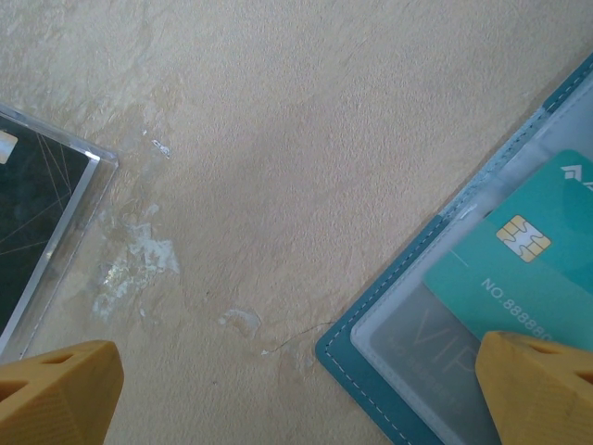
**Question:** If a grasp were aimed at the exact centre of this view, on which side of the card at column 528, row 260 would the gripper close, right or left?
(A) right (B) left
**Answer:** B

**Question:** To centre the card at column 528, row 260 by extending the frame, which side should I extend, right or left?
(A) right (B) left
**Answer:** A

